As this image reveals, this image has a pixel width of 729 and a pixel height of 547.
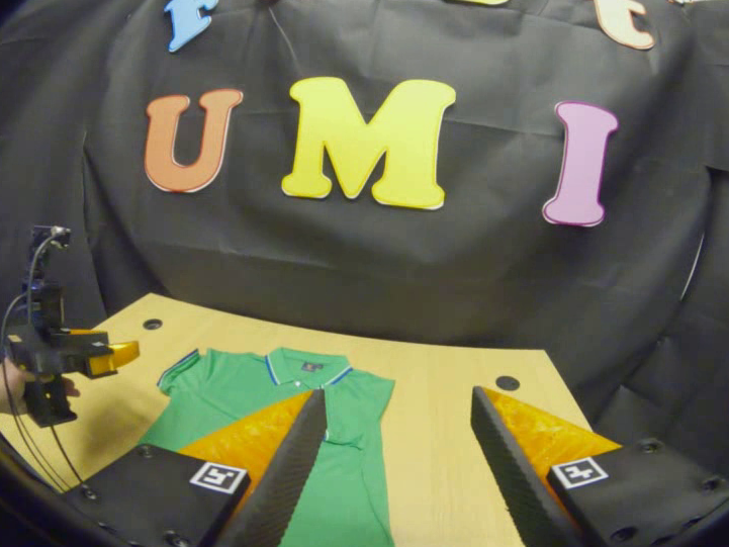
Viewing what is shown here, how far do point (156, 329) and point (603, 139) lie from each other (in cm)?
115.1

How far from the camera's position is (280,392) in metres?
0.549

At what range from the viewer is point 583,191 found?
21.92 inches

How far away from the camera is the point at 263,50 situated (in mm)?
573

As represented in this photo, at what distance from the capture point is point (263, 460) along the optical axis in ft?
0.291

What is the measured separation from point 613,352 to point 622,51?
92.4 cm

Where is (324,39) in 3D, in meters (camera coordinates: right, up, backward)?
(-0.108, 0.596, -0.553)

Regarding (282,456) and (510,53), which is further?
(510,53)

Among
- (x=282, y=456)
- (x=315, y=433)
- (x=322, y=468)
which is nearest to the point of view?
(x=282, y=456)

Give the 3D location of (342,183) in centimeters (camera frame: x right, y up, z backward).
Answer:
(-4.8, 21.0, -64.9)

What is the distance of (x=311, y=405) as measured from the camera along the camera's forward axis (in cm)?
13.5

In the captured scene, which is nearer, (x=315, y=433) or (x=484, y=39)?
(x=315, y=433)

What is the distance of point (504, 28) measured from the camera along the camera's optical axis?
0.483m

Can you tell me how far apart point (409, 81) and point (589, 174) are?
0.447 meters

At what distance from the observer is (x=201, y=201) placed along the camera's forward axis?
27.62 inches

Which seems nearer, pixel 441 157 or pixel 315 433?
pixel 315 433

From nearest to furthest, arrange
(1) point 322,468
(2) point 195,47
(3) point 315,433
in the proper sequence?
(3) point 315,433 → (1) point 322,468 → (2) point 195,47

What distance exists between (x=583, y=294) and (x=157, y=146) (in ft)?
3.736

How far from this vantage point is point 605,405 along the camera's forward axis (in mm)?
756

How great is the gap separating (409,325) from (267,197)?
1.522 feet

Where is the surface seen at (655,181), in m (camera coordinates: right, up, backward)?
(0.683, 0.236, -0.503)

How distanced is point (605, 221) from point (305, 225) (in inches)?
26.48

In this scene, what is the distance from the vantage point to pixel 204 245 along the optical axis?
2.414 feet
